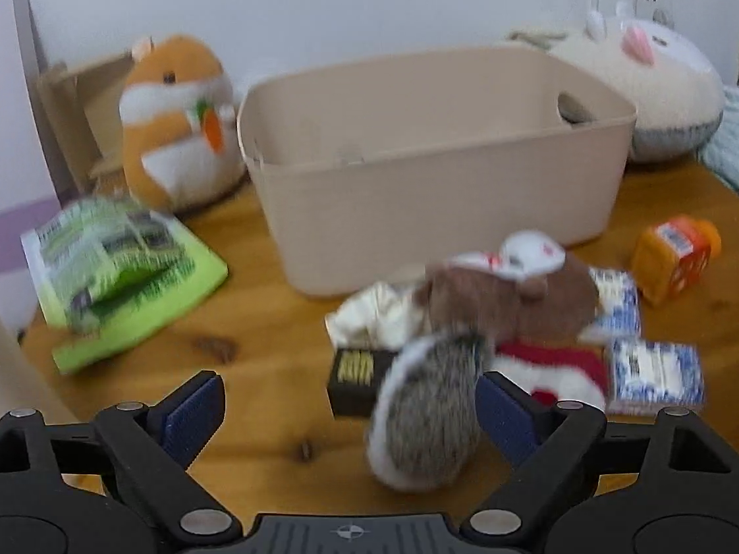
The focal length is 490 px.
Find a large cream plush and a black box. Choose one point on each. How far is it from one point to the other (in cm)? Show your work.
Large cream plush: pixel (662, 87), depth ≈ 37.7 cm
Black box: pixel (356, 381), depth ≈ 26.1 cm
Offset in the image plane ≈ 37.1 cm
Depth offset = 37.7 − 26.1 = 11.6 cm
Total distance = √(offset in the image plane² + depth offset²) = √(37.1² + 11.6²) = 38.9 cm
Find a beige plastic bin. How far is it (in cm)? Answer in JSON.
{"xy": [437, 174], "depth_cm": 28.9}
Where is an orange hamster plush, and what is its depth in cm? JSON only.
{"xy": [178, 120], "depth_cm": 39.9}
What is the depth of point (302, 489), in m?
0.245
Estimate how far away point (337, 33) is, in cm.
58.7
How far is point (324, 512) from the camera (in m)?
0.233
